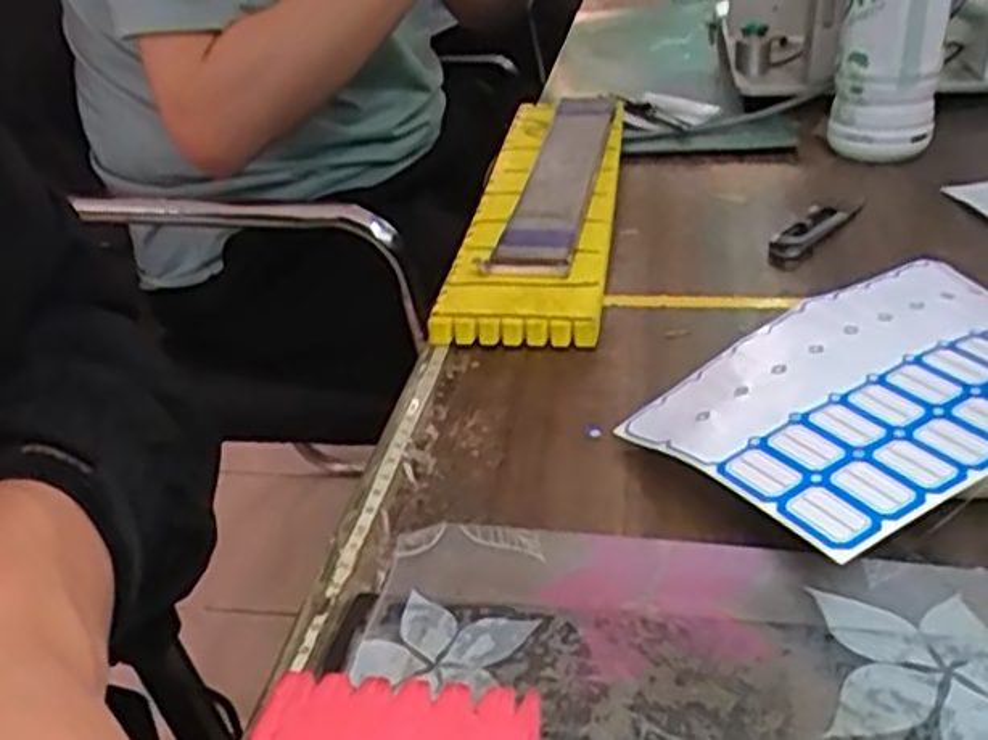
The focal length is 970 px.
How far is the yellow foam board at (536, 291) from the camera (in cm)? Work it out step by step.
Opposite edges: (528, 104), (528, 347)
Physical size ≈ 14.6 cm
Size in pixels = 347 - 104 = 243 px
Distance = focal length · physical size / size in pixels = 970 · 14.6 / 243 = 58.3 cm
